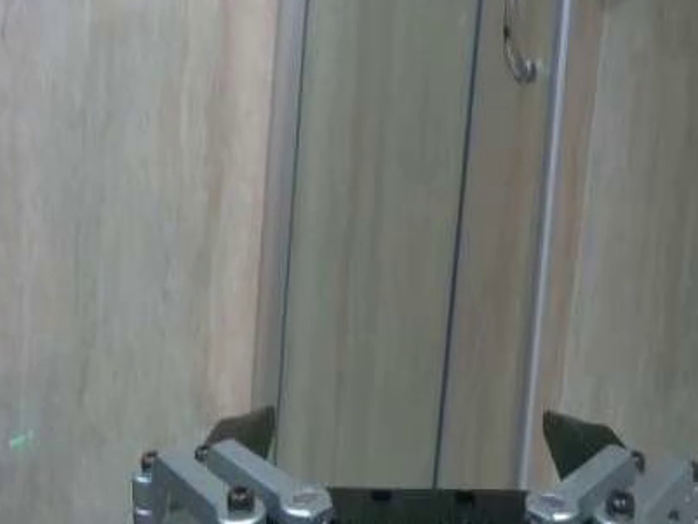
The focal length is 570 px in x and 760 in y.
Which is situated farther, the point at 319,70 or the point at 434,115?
the point at 319,70

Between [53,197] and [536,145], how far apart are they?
0.56 metres

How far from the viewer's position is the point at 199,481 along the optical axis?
154 millimetres

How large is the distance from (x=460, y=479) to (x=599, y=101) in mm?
922

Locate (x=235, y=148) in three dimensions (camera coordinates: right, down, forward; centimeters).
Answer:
(-15.8, -12.1, 81.4)

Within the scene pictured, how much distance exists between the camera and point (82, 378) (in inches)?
29.74

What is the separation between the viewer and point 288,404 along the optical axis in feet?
2.85

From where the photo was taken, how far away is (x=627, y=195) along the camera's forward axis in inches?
48.96

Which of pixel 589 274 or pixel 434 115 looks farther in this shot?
pixel 589 274

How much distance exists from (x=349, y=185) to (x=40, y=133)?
1.245 ft

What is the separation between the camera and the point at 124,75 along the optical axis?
2.376 ft

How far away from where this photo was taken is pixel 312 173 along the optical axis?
84.5cm

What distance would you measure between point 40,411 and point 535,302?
1.986 ft

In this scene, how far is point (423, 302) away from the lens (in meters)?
0.67

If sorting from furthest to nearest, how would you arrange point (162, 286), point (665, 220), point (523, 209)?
1. point (665, 220)
2. point (162, 286)
3. point (523, 209)

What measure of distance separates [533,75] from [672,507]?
1.456 feet

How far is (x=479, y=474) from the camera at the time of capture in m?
0.59

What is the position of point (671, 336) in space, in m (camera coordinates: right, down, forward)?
(0.681, 0.118, 1.168)

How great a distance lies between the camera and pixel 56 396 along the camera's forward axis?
743mm

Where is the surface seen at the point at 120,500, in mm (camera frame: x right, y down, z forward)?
(-310, 243, 805)

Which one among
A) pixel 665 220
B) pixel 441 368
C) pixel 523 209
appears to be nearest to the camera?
pixel 523 209

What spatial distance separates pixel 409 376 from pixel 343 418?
0.492 ft

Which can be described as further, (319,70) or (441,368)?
(319,70)
